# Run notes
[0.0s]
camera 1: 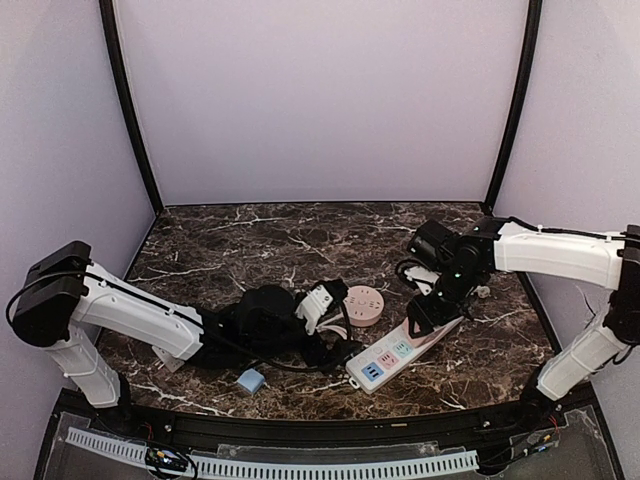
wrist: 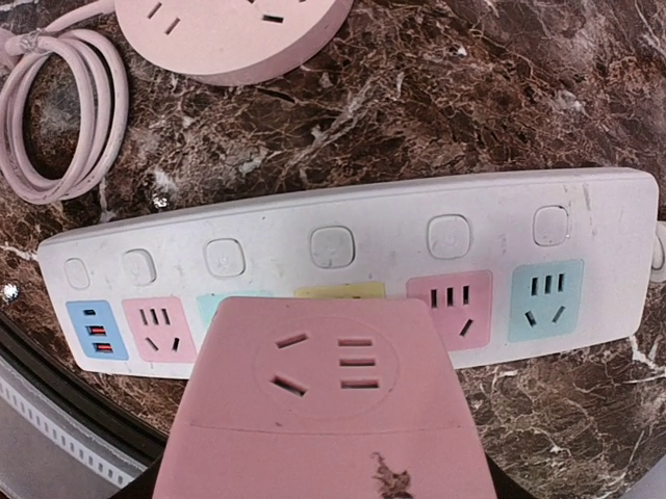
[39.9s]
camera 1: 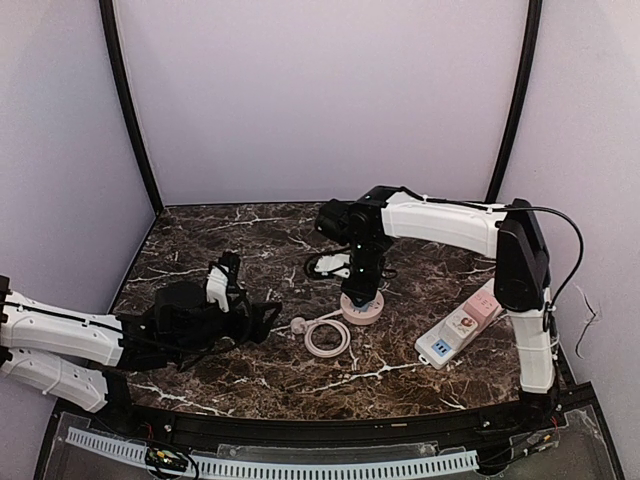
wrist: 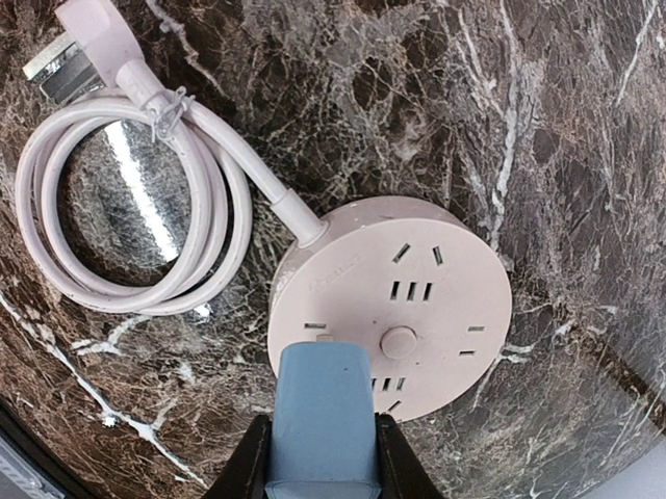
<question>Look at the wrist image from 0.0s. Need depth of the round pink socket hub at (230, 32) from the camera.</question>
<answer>about 109 millimeters</answer>
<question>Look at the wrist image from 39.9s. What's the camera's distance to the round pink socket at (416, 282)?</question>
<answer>about 123 millimeters</answer>
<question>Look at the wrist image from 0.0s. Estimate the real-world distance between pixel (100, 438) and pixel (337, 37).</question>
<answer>about 323 millimeters</answer>
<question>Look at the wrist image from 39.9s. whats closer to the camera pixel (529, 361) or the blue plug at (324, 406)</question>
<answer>the blue plug at (324, 406)</answer>
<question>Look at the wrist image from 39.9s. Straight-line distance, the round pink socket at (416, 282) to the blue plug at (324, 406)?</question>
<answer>about 59 millimeters</answer>
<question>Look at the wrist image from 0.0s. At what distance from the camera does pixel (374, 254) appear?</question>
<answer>about 127 millimeters</answer>
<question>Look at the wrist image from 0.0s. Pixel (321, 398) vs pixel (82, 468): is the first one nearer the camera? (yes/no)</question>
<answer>yes</answer>
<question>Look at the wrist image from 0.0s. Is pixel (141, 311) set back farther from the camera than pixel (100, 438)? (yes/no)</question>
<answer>no</answer>
